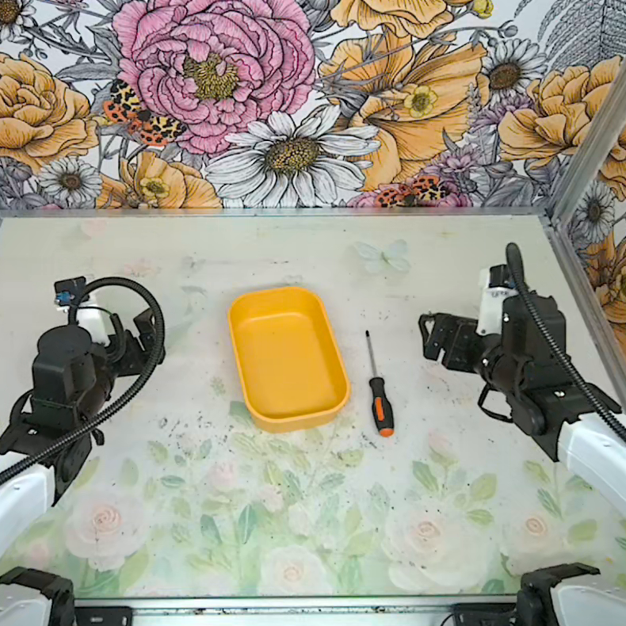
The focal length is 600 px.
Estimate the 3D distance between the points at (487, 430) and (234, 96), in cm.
69.9
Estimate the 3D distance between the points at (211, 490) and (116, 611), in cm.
19.4
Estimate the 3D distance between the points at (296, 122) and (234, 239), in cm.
26.3
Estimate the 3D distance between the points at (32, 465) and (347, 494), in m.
0.487
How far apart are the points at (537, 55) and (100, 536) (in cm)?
102.4
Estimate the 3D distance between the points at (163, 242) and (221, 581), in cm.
64.1
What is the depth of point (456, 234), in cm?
122.8
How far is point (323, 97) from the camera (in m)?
1.071
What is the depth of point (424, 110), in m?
1.101
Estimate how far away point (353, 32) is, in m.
0.978
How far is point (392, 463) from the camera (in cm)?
90.5
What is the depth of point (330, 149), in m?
1.162
